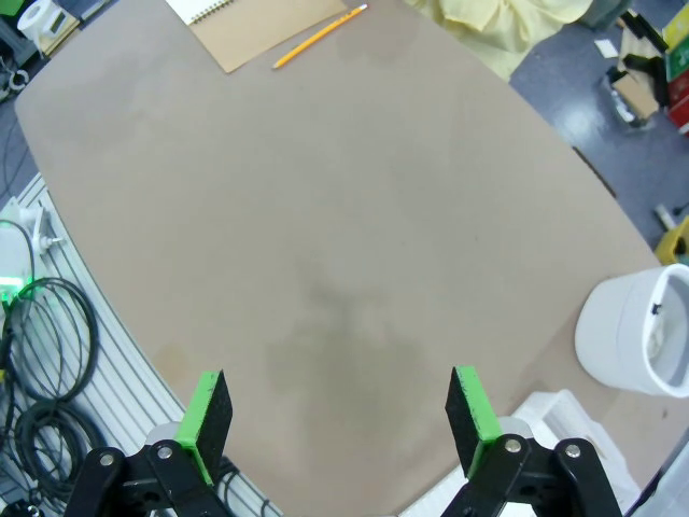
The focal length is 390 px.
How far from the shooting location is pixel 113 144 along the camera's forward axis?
0.47 meters

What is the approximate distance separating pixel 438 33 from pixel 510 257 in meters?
0.34

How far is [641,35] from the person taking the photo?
154.8 cm

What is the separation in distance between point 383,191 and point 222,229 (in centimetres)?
19.7

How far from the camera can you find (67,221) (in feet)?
1.48

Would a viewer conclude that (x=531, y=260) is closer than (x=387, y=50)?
Yes

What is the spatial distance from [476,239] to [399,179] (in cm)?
11.6

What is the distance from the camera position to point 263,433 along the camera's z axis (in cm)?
41.3

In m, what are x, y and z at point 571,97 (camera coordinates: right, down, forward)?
(1.052, -0.787, 1.481)

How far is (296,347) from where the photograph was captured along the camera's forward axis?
0.43 m

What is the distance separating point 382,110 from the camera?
0.47 metres

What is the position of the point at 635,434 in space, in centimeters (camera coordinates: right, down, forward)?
(40.8, 23.4, 40.3)

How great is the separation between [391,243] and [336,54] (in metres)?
0.28

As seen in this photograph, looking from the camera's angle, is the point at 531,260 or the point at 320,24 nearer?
the point at 531,260

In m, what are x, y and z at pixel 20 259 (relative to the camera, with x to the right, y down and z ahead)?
(-0.610, -0.016, 0.558)

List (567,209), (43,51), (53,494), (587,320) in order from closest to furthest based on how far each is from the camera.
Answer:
(587,320), (567,209), (53,494), (43,51)

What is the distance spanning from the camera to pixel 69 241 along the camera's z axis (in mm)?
599

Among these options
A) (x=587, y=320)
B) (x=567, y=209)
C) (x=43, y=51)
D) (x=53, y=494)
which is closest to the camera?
(x=587, y=320)

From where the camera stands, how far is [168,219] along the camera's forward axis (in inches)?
17.76

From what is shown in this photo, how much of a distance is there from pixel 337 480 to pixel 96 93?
0.65m

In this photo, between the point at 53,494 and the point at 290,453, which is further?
the point at 53,494

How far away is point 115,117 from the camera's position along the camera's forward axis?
1.559 ft

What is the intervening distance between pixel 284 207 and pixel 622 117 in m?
1.73
